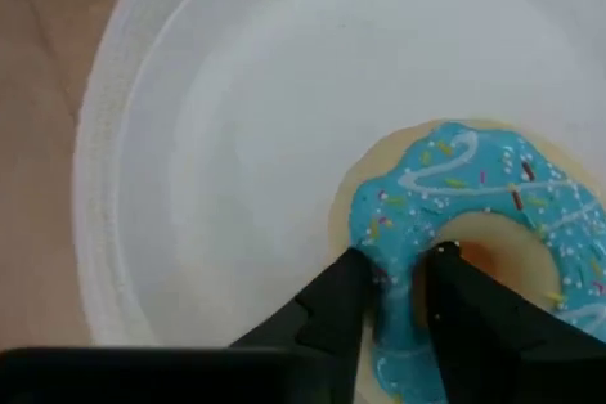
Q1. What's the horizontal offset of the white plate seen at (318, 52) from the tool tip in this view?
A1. Left by 2.7 cm.

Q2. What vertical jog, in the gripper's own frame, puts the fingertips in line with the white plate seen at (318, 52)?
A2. Up by 5.2 cm.

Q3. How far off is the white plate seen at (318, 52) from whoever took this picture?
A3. 16.2 cm.

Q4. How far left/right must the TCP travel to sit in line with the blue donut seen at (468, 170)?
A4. Right by 1.7 cm.

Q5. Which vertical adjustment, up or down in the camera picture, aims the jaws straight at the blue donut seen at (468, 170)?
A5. Up.

